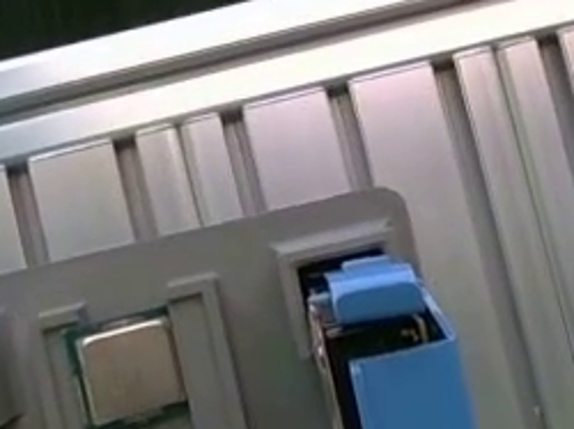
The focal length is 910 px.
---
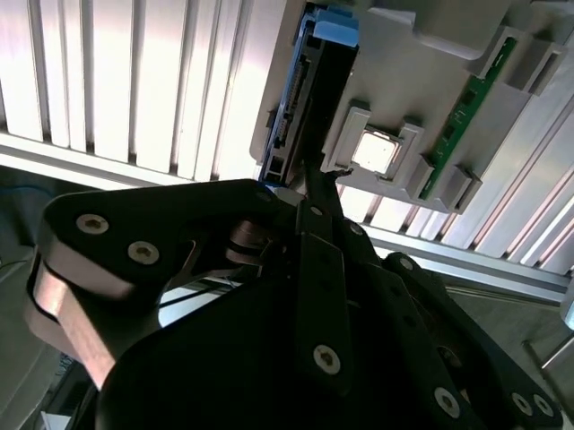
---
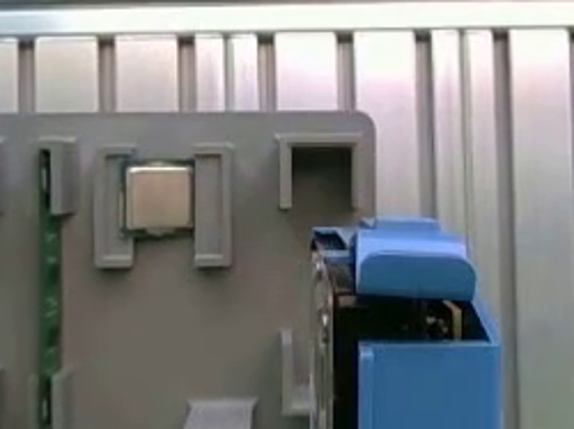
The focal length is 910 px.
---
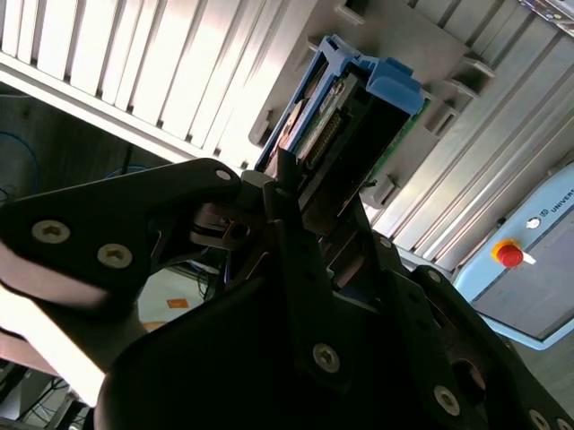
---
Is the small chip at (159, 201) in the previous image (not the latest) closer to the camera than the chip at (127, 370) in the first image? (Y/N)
N
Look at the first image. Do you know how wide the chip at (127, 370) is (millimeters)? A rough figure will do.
32 millimetres
